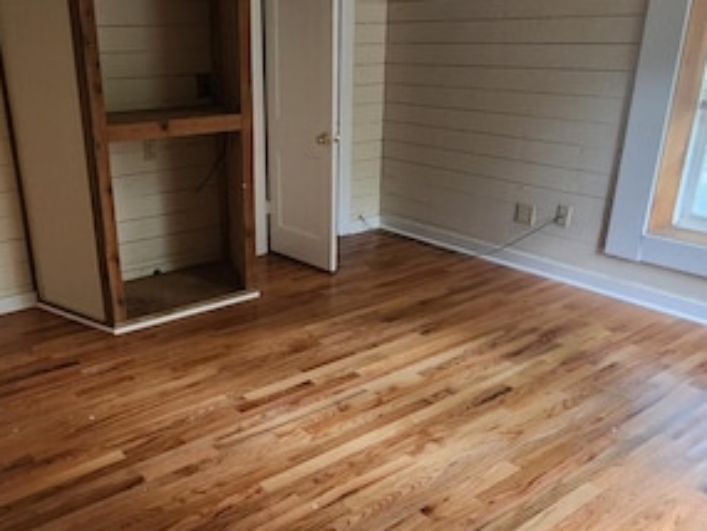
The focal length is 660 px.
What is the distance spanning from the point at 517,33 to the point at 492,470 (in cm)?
269

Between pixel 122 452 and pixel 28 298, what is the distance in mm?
1635

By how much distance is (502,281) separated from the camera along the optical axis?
4066mm

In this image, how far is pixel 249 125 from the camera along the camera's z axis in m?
3.47

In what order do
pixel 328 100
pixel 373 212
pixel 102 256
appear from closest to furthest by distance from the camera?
pixel 102 256 < pixel 328 100 < pixel 373 212

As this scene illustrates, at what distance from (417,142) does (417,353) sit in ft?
6.78

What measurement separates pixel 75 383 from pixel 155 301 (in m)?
0.90

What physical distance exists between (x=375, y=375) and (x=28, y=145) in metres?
2.04

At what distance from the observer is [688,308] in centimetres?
360

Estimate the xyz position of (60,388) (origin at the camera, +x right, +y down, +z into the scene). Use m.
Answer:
(-1.24, 0.52, 2.63)

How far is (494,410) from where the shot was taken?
2.63 metres

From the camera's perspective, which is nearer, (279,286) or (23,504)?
(23,504)

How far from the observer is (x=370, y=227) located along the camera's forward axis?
16.8 feet

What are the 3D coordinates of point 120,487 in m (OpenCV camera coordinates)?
(-0.77, 0.73, 2.05)

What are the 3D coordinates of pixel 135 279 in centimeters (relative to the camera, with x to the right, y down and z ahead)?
(-133, 9, 384)

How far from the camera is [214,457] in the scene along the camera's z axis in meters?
2.23

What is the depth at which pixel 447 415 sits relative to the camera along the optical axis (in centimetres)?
258

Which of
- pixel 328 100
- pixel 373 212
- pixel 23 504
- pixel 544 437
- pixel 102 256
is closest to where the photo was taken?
pixel 23 504

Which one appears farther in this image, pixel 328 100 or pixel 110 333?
pixel 328 100

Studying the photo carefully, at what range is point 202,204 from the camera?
4048 millimetres

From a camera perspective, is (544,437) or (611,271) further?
(611,271)

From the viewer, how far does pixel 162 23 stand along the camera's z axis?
364 cm

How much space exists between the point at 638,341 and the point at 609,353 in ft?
0.80
